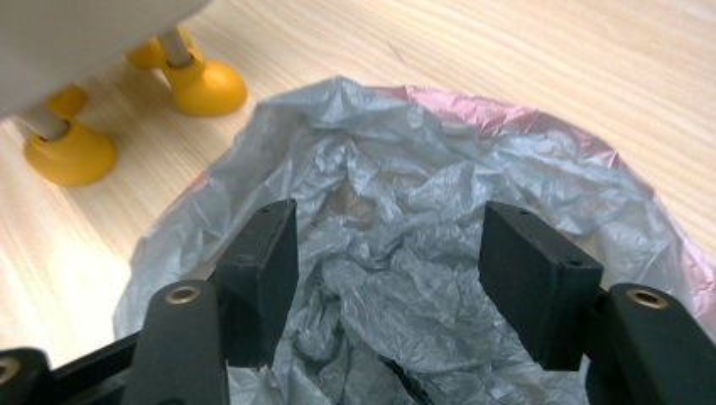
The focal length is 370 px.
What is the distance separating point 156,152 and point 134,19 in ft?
0.283

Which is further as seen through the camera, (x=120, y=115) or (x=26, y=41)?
(x=120, y=115)

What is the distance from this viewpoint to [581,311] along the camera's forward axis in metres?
0.072

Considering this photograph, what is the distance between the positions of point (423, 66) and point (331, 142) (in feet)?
0.376

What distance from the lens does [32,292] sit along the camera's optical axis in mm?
176

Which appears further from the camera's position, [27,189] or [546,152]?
[27,189]

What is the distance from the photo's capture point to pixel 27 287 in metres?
0.178

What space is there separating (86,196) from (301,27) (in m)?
0.181

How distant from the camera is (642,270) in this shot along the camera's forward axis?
0.125 metres

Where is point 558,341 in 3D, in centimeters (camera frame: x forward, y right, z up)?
(7.4, 4.1, -2.8)

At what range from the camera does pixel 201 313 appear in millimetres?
62

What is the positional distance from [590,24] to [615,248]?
217 millimetres

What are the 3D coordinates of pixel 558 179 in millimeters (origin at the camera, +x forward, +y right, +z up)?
(154, 85, 9)

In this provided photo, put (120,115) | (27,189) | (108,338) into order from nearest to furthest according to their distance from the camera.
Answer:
(108,338) → (27,189) → (120,115)

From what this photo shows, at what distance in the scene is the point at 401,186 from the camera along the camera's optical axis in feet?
0.553

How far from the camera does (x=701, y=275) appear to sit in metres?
0.164

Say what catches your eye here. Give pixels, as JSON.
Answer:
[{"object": "crumpled grey plastic bag", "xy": [404, 253]}]

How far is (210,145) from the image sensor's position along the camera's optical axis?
218mm
